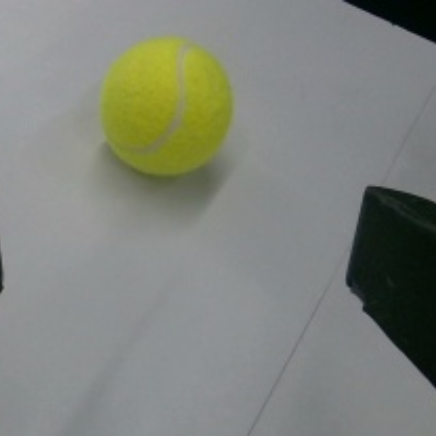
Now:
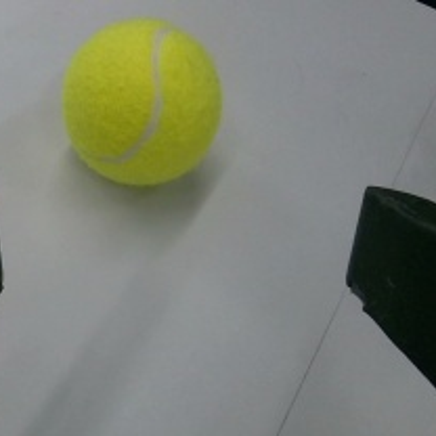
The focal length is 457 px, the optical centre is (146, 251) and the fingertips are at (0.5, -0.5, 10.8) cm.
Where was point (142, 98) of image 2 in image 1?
[169, 99]
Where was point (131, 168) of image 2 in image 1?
[156, 158]
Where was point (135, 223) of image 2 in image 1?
[155, 211]
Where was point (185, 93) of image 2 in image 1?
[204, 96]
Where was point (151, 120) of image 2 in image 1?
[176, 117]
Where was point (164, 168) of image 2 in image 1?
[184, 159]
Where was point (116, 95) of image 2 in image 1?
[147, 96]
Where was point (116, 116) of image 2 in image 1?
[147, 113]
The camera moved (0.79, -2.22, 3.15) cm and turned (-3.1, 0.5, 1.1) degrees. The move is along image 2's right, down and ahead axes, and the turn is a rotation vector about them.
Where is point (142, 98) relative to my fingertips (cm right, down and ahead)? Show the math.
Same point in image 1: (169, 99)
Lens distortion: small
With the camera's turn undone = (169, 99) rotated by (3.1, -0.5, -1.1) degrees = (162, 71)
Disparity in y = 71 - 98 = -27 px
Pixels from centre = 71 - 251 = -180 px
Depth = (focal length · move down - pixels from centre · move ahead) / disparity = (457 · (-2.22) - (-180) · 3.15) / (-27) = (-1014.54 - (-567)) / (-27) = -447.54 / (-27) = 16.6 cm
Right of the camera = (x - centre x) · depth / focal length = (142 - 146) · 16.6 / 457 = -0.1 cm
Down from the camera = (y - centre y) · depth / focal length = (98 - 251) · 16.6 / 457 = -5.6 cm
Offset = (right, down, depth) - fingertips = (-0.1, -5.6, 16.6) - (0.5, -0.5, 10.8) = (-0.6, -5.1, 5.8) cm
Between the fingers? no
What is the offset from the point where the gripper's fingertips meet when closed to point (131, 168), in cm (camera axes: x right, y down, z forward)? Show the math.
Same point in image 1: (156, 158)
Lens distortion: small
With the camera's turn undone = (156, 158) rotated by (3.1, -0.5, -1.1) degrees = (150, 132)
Disparity in y = 132 - 168 = -36 px
Pixels from centre = 132 - 251 = -119 px
Depth = (focal length · move down - pixels from centre · move ahead) / disparity = (457 · (-2.22) - (-119) · 3.15) / (-36) = (-1014.54 - (-374.85)) / (-36) = -639.69 / (-36) = 17.8 cm
Right of the camera = (x - centre x) · depth / focal length = (131 - 146) · 17.8 / 457 = -0.6 cm
Down from the camera = (y - centre y) · depth / focal length = (168 - 251) · 17.8 / 457 = -3.2 cm
Offset = (right, down, depth) - fingertips = (-0.6, -3.2, 17.8) - (0.5, -0.5, 10.8) = (-1.1, -2.7, 7.0) cm
Between the fingers? no
